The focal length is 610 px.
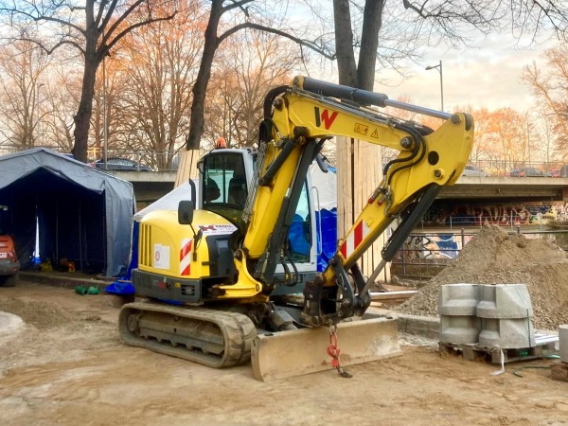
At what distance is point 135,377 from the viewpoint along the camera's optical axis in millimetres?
6888

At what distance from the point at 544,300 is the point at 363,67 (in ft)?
22.0

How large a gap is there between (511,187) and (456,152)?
46.9 metres

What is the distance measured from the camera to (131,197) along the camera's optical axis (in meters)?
18.2

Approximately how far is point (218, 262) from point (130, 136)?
37733 mm

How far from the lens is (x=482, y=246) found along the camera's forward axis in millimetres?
10780

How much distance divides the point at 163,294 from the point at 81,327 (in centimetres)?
312

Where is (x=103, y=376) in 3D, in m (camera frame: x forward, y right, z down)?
(6.91, -2.05, 1.85)

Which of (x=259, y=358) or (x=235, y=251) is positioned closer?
(x=259, y=358)

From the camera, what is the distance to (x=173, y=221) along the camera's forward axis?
8064 mm

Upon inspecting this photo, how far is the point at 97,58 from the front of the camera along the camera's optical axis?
813 inches

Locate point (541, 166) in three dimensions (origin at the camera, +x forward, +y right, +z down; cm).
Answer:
(5293, 2180, -398)

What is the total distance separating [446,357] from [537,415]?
229cm

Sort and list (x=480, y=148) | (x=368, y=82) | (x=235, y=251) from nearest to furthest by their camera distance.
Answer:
1. (x=235, y=251)
2. (x=368, y=82)
3. (x=480, y=148)

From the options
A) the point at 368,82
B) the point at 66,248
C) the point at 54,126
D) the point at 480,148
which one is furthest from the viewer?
the point at 480,148

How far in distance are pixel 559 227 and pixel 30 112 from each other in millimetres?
41283

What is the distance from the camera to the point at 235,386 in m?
6.43

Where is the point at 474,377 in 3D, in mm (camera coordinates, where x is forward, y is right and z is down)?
(6770, 2077, 1790)

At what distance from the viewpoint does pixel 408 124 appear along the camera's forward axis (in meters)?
6.10

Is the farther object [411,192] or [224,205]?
[224,205]

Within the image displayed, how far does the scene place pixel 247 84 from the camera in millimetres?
41720

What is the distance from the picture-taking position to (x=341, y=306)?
6599mm

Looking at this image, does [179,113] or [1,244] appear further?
[179,113]
